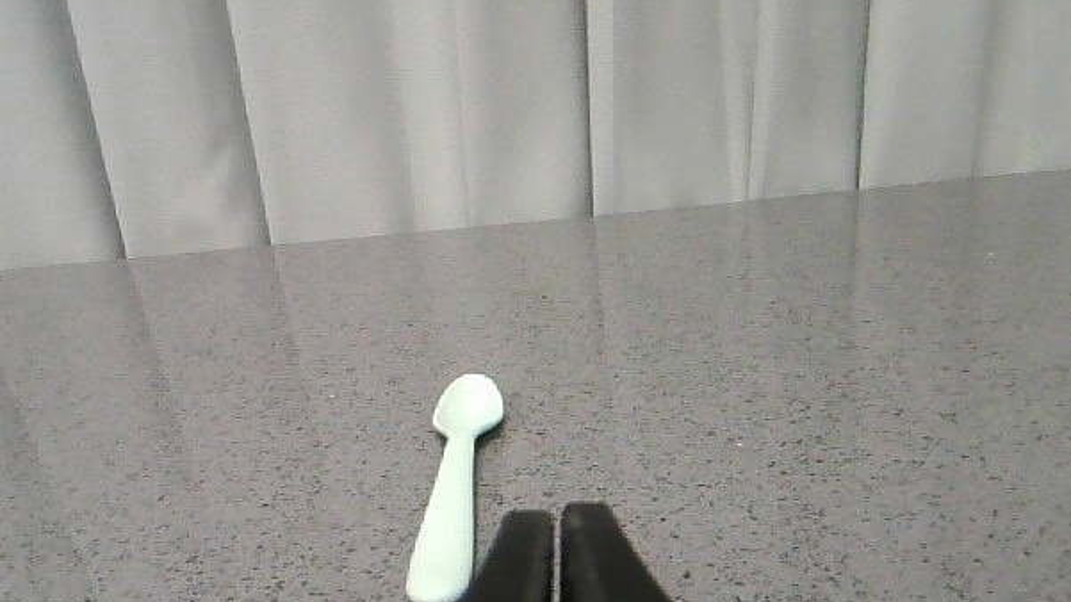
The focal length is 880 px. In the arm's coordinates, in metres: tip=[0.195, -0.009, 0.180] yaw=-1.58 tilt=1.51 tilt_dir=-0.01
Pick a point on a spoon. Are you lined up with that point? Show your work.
Spoon: pixel (469, 408)
Spot straight below the gripper: below the picture
Error right in the picture ≈ -0.039 m
Error up in the picture ≈ 0.260 m
Picture right, in the arm's axes = (cos(yaw), sin(yaw)) = (cos(-1.58), sin(-1.58)) = (-0.009, -1.000)
Picture up, in the arm's axes = (-sin(yaw), cos(yaw)) = (1.000, -0.009)
Move = error right × picture right + error up × picture up = -0.039 × (-0.009, -1.000) + 0.260 × (1.000, -0.009) = (0.260, 0.037) m
New position = tip + move = (0.195, -0.009) + (0.260, 0.037) = (0.455, 0.028) m
Distance to move = √(0.260² + 0.037²) = 0.263 m
Lined up (within 0.02 m)? 0.263 ≥ 0.02, so no
